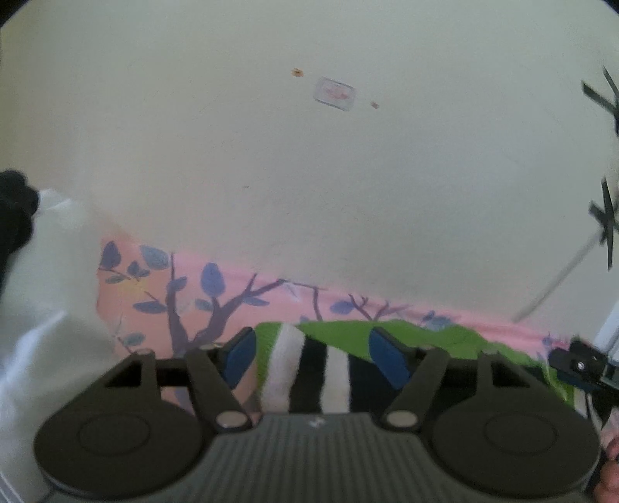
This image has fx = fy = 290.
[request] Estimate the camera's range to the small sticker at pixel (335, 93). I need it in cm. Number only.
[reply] 25.1
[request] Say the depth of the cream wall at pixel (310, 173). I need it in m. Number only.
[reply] 0.290
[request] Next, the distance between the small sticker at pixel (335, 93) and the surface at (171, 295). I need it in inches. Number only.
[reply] 10.5
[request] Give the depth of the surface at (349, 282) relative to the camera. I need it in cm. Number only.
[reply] 35.0
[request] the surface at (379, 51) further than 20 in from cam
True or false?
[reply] False.
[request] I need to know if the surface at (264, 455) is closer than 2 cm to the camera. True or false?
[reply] False.
